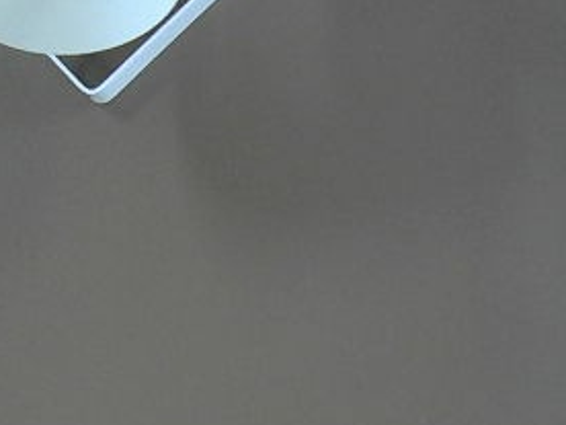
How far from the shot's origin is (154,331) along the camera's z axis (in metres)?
0.36

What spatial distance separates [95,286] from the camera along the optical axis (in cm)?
36.0

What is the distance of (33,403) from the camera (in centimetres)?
35.5

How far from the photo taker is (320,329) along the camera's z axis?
0.35 metres

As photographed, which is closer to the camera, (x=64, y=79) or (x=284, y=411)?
(x=284, y=411)

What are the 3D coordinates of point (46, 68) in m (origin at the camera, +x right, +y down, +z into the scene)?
(-0.090, -0.054, 0.375)

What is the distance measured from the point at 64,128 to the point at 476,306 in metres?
0.17

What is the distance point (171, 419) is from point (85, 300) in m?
0.06

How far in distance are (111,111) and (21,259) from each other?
0.07 metres

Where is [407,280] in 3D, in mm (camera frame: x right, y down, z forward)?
(46, 25, 353)

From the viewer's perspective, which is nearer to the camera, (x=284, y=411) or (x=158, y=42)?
(x=284, y=411)

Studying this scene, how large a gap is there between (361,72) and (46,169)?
12.5 centimetres

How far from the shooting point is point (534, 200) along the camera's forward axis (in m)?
0.35

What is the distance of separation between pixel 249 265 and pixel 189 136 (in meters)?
0.05

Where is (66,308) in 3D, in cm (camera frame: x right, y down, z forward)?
(-8.1, 3.6, 36.0)

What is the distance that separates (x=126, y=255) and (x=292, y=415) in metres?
0.09

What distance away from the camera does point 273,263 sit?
0.36 meters

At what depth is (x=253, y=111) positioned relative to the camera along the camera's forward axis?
366 mm

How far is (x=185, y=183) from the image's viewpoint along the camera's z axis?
14.33 inches

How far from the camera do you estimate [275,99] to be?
1.202ft
